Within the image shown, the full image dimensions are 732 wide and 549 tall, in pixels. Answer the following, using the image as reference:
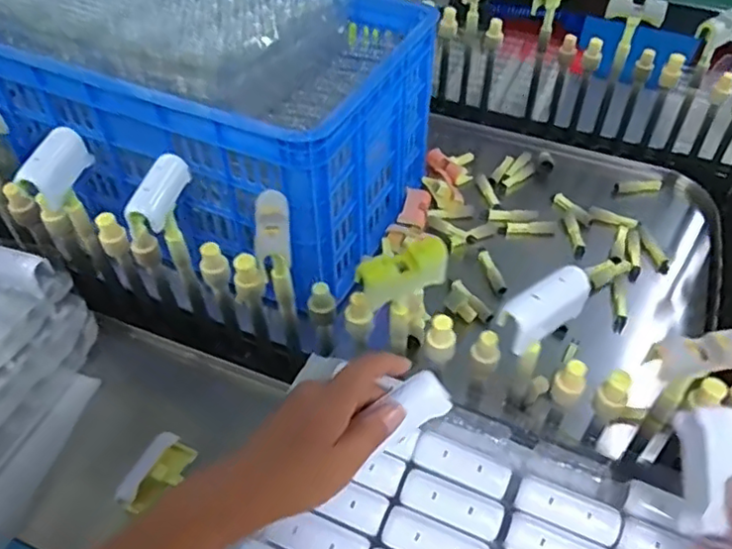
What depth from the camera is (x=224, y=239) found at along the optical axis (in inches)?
31.09

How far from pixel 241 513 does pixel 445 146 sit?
33.83 inches

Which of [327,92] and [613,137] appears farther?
[613,137]

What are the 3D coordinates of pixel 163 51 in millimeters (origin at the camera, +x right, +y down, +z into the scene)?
(-203, -225, 635)

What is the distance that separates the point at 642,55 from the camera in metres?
0.879

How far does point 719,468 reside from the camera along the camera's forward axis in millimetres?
365

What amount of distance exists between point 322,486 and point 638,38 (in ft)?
2.616

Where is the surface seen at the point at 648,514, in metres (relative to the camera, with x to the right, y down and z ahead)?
(0.212, 0.180, 0.452)

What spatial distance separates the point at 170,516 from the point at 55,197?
0.364 meters

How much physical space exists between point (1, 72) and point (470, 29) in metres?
0.644

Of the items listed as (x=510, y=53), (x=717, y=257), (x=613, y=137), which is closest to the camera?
(x=717, y=257)

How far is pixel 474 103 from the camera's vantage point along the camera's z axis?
103.6cm

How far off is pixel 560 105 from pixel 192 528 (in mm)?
874

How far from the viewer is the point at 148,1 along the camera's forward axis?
0.732 metres

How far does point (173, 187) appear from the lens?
561 millimetres

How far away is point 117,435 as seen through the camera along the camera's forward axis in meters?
0.666

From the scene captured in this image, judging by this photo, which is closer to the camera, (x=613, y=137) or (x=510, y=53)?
(x=613, y=137)

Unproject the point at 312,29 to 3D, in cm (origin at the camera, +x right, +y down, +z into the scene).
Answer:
(-6.2, -28.7, 72.8)

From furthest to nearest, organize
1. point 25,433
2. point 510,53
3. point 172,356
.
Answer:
1. point 510,53
2. point 172,356
3. point 25,433

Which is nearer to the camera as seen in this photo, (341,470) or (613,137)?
(341,470)

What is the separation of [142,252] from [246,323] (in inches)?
5.46

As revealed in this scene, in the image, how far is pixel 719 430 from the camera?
1.245ft

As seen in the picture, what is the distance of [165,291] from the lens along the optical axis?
2.351 feet
